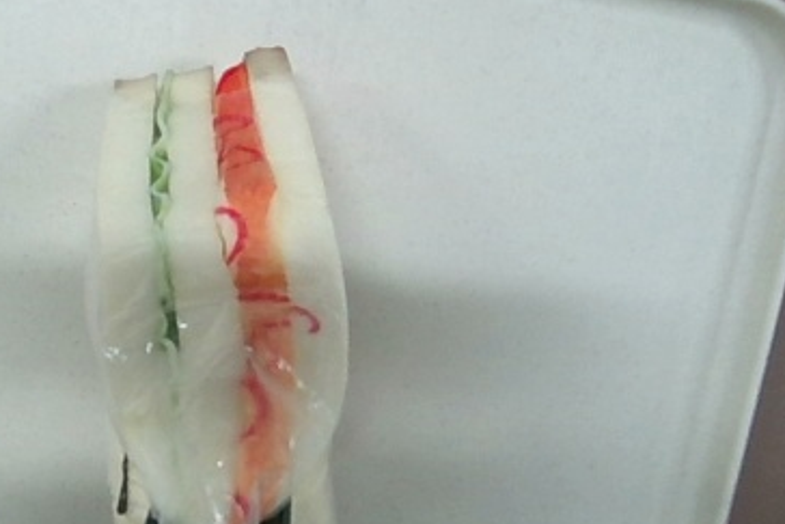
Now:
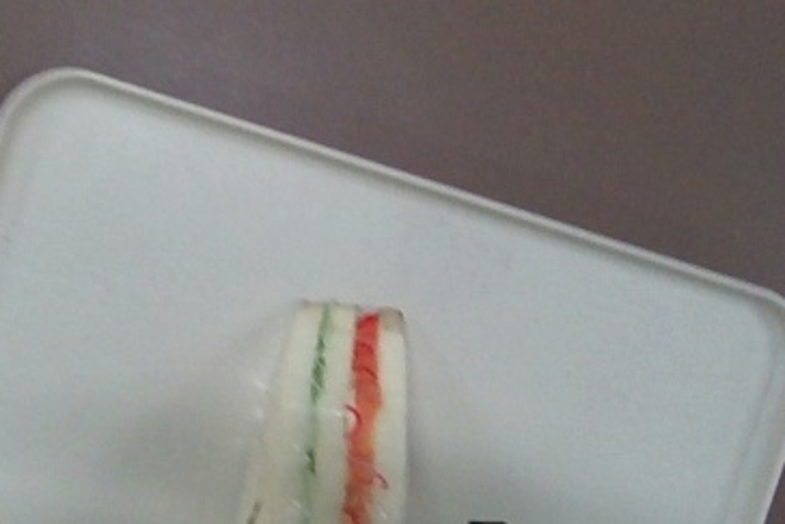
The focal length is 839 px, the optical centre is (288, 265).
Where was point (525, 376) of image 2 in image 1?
[418, 176]
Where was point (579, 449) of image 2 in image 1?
[510, 270]
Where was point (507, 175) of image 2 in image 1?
out of view
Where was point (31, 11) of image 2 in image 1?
out of view
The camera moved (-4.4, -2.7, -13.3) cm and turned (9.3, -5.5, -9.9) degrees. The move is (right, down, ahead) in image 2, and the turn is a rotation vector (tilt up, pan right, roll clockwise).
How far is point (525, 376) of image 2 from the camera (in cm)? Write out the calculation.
Same point in image 1: (418, 176)
Lens distortion: small
Without the rotation = (418, 176) rotated by (-9.3, 5.5, 9.9) degrees = (503, 343)
Shift in y = 343 - 376 = -33 px
Pixels from centre = 343 - 265 = 78 px
Depth = (focal length · move down - pixels from centre · move ahead) / shift = (839 · (-2.7) - 78 · (-13.3)) / (-33) = (-2265.3 - (-1037.4)) / (-33) = -1227.9 / (-33) = 37.2 cm
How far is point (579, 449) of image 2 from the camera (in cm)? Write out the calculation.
Same point in image 1: (510, 270)
Lens distortion: small
Without the rotation = (510, 270) rotated by (-9.3, 5.5, 9.9) degrees = (587, 457)
Shift in x = 587 - 579 = 8 px, too small to triangulate
Depth by eye ≈ 37.9 cm
